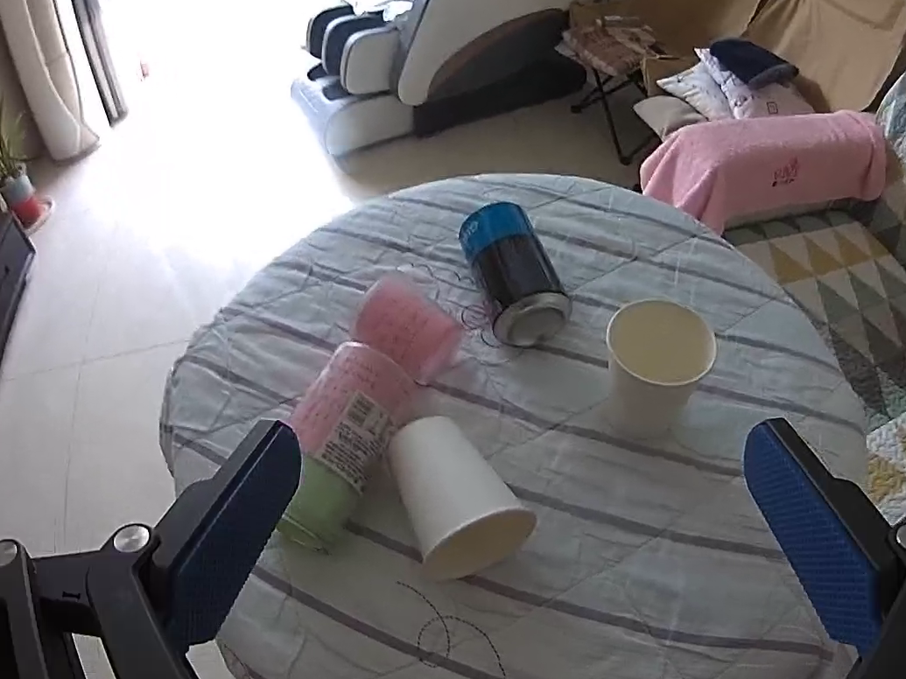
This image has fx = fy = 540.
(1) If the white paper cup at (469, 523) and the dark blue-topped can at (503, 250) swapped places, would the white paper cup at (469, 523) end up farther from the camera than it is now?
Solution: yes
(2) If a lamp at the camera lit two equally pale objects, which would get less light, the white paper cup at (469, 523) or the dark blue-topped can at (503, 250)?
Solution: the dark blue-topped can
